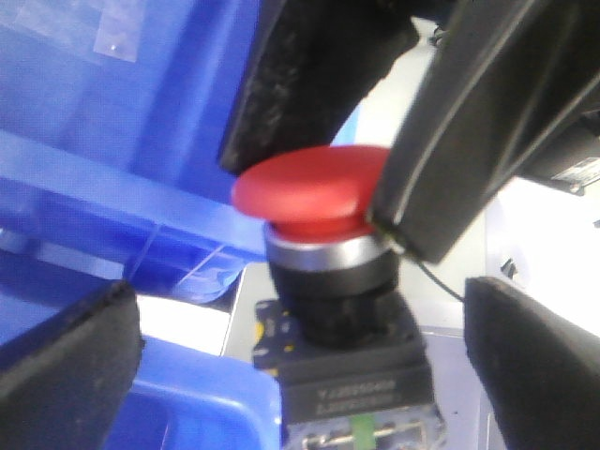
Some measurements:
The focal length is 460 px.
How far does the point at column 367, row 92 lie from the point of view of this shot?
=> 13.2 centimeters
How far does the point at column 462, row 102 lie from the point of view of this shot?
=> 8.1 centimeters
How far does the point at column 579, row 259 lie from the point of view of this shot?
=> 47.8 centimeters
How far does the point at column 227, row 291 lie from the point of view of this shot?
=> 30.7 centimeters
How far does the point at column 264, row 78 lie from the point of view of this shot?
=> 12.7 centimeters
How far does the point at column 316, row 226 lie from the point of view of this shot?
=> 9.9 centimeters
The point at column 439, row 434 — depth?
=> 9.5 centimeters
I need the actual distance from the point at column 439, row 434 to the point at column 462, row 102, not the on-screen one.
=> 6.6 centimeters
